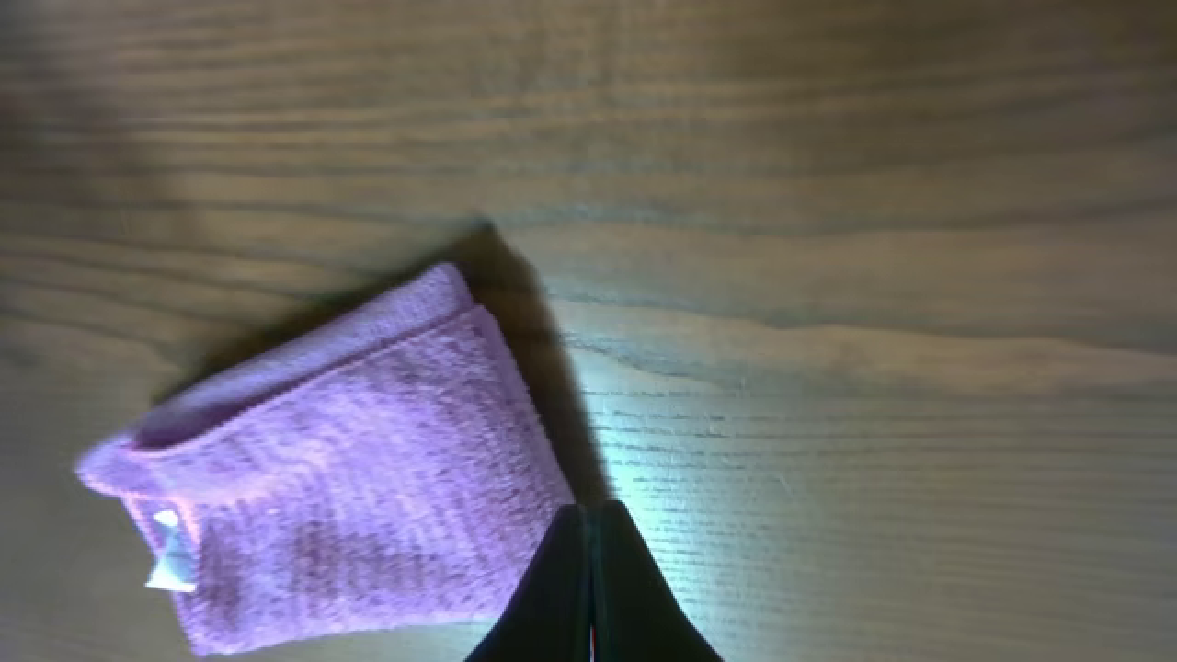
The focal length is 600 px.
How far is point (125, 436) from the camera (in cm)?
19.0
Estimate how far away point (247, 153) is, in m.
0.20
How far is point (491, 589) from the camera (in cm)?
18.0
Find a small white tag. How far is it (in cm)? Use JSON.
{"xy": [173, 570], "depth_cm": 21.1}
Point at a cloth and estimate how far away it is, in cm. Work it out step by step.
Location: (350, 467)
Opposite edges: (265, 355), (398, 624)
Size in pixels = √((398 − 265)² + (624 − 355)²) = 300 px
Real size ≈ 9.4 cm
Distance from the camera = focal length × real size ÷ size in pixels = 600 × 9.4 ÷ 300 = 18.8 cm
